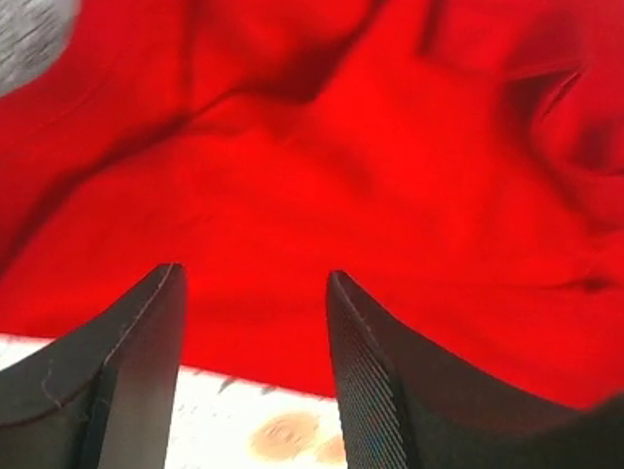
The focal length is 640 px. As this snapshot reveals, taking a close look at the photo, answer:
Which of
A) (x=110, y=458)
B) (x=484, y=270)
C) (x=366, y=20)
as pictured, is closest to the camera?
(x=110, y=458)

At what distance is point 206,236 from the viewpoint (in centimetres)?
21.9

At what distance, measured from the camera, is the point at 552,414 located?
65 millimetres

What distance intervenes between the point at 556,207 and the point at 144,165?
177 mm

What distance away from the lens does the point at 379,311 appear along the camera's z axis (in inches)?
4.47

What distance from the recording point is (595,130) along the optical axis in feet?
0.855

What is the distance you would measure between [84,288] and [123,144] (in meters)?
0.056

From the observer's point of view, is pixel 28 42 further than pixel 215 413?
No

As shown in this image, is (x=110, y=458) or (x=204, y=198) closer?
(x=110, y=458)

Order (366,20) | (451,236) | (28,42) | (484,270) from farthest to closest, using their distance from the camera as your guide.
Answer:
(484,270), (451,236), (366,20), (28,42)

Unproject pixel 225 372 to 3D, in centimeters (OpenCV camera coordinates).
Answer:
(-3.7, 5.8, 26.6)

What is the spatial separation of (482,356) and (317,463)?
0.348 feet

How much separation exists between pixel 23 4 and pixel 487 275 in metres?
0.216

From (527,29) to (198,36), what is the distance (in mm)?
114

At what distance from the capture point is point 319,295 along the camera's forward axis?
258 mm

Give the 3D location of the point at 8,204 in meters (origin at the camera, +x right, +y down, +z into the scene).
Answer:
(-0.093, -0.009, 0.186)

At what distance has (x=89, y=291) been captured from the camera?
8.47 inches

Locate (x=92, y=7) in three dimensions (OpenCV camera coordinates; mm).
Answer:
(-59, -61, 162)

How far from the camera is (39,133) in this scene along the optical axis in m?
0.176

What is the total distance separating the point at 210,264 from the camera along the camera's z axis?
227 millimetres

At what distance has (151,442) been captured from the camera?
4.11 inches

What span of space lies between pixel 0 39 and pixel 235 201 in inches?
3.47
